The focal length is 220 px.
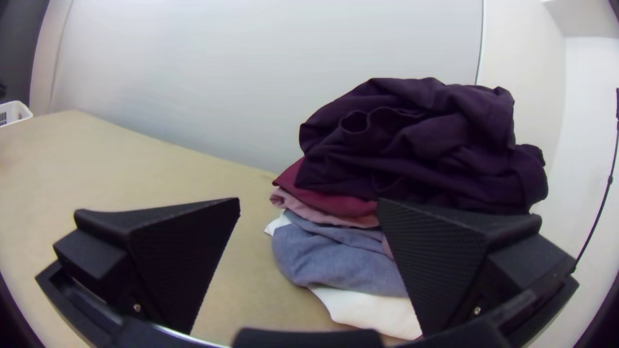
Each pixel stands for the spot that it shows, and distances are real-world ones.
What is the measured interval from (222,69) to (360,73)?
38.4cm

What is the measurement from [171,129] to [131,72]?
264 mm

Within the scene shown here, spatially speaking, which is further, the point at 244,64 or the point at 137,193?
the point at 244,64

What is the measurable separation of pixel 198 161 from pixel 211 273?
1.543 ft

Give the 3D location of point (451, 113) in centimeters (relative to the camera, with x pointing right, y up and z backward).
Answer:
(12.1, 2.9, -16.1)

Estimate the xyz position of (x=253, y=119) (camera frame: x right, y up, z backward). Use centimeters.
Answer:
(-15.6, 7.7, -59.2)

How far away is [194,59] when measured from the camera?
1.773 feet

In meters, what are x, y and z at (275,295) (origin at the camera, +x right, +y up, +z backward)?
(-0.038, -0.161, -0.200)

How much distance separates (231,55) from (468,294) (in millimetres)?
643

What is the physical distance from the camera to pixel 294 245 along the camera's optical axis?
0.804 feet

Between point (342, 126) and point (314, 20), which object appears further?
point (314, 20)

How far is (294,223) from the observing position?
0.927ft

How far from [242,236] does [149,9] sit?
0.764m

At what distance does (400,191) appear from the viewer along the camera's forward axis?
177mm

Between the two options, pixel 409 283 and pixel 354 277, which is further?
pixel 354 277

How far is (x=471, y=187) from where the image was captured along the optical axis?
0.135 meters

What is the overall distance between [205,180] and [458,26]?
2.886 feet

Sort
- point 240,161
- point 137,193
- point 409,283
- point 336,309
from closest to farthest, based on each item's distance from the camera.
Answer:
point 409,283
point 336,309
point 137,193
point 240,161

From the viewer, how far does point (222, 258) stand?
232mm

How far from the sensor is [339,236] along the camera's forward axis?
228 mm

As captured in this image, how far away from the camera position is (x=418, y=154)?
0.174 m

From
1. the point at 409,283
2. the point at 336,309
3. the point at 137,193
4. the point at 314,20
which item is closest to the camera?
the point at 409,283

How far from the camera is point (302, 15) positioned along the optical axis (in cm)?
53.1
